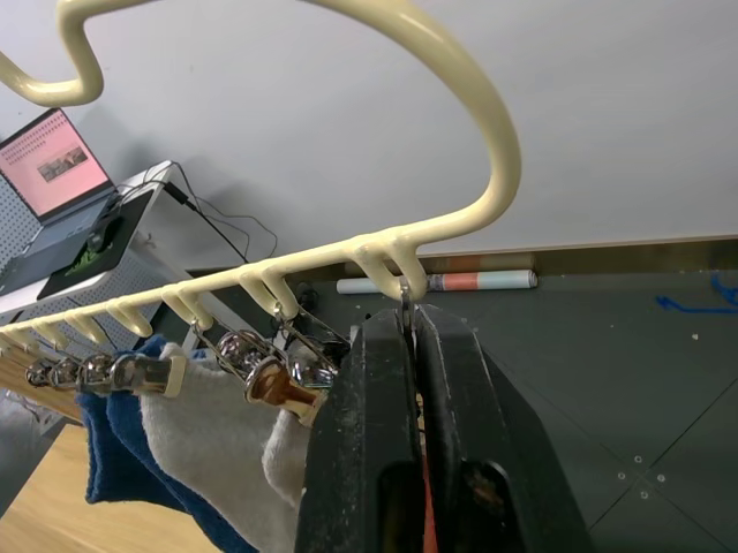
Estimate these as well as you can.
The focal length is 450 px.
**What's the distance from my viewpoint to the point at (281, 375)?
A: 20.5 centimetres
B: 33.1 centimetres
C: 12.8 centimetres**
C

**How far does the point at (735, 290) lie from the point of view of this shot?
A: 47.1 centimetres
B: 178.3 centimetres
C: 346.8 centimetres
D: 91.7 centimetres**
D

**I'd like the distance from the camera to the point at (89, 529).
A: 45.5 centimetres
B: 17.7 centimetres
C: 28.4 centimetres
D: 11.1 centimetres**
A

**How much is the distance from the point at (281, 375) to the point at (47, 489)?
A: 87.8 centimetres
B: 58.1 centimetres**
B

**ok so the point at (166, 274) and the point at (373, 334), which one is further away from the camera in this shot
A: the point at (373, 334)
B: the point at (166, 274)**
B

